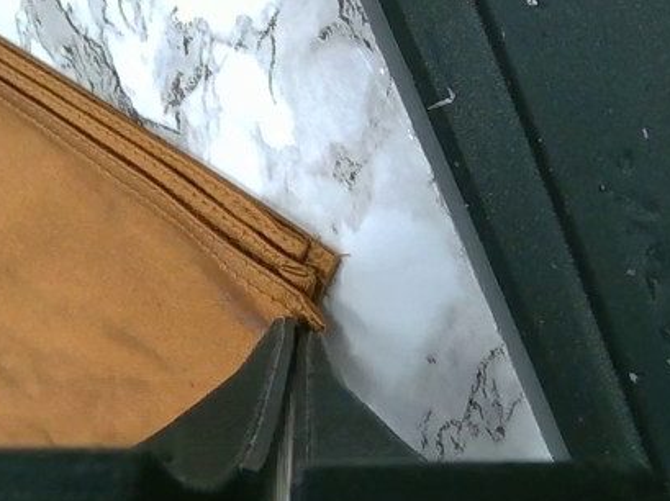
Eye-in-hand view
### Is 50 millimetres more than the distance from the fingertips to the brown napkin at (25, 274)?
No.

